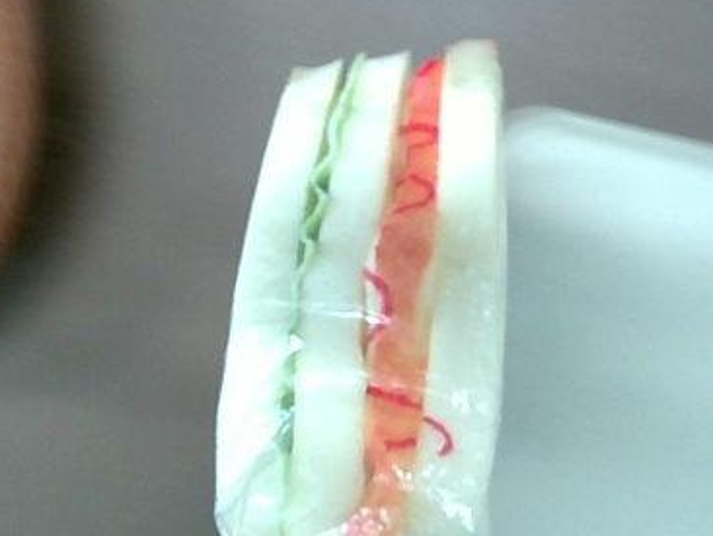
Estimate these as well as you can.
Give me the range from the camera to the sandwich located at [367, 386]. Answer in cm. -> 11.8 centimetres
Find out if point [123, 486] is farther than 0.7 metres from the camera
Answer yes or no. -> no
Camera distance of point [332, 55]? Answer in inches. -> 12.4 inches
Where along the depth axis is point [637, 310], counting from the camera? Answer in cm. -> 31.6 centimetres
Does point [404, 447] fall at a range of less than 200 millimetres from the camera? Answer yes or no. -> yes
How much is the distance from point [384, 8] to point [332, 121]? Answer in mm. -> 176 millimetres
